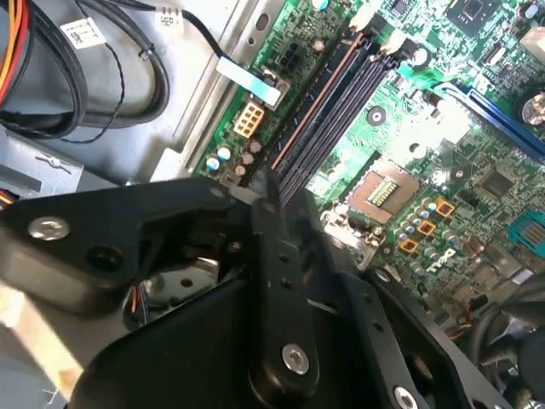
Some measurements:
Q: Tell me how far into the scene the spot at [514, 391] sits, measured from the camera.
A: About 19.6cm.
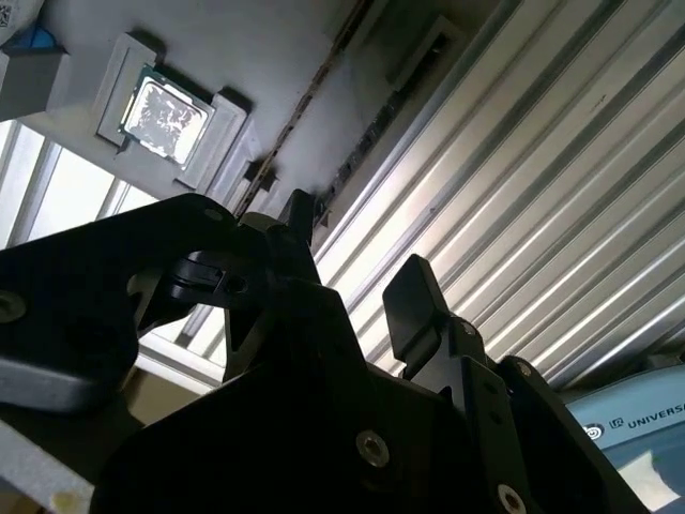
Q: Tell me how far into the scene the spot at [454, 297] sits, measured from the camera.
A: About 27.9cm.
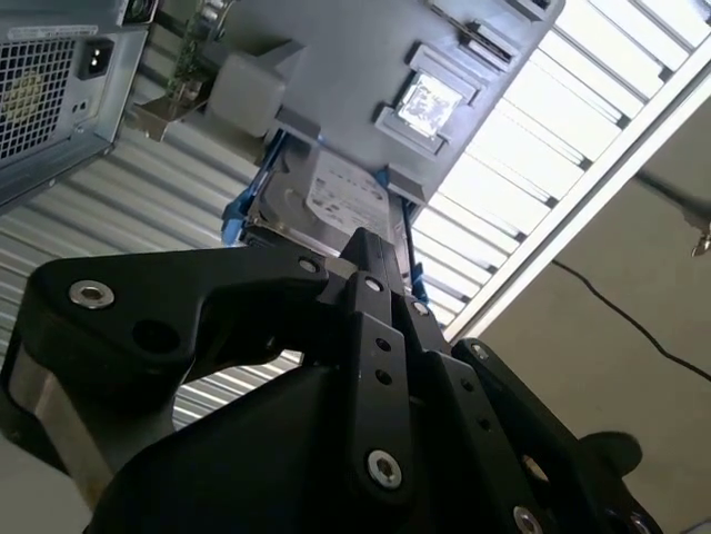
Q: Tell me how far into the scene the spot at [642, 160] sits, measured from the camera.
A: About 35.3cm.
